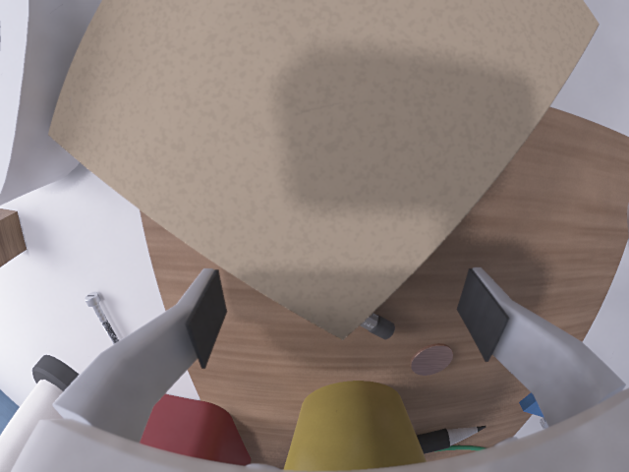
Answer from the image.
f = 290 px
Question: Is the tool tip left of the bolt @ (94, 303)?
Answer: nope

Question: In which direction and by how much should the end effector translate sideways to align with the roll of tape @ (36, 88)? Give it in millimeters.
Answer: Around 100 millimeters left.

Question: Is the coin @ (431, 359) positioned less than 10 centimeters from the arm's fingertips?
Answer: yep

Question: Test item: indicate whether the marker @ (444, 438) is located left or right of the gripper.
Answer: That's right.

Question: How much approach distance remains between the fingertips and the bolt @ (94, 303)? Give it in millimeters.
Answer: Close to 14 millimeters.

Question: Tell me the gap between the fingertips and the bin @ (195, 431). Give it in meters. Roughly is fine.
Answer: The gap is 0.14 meters.

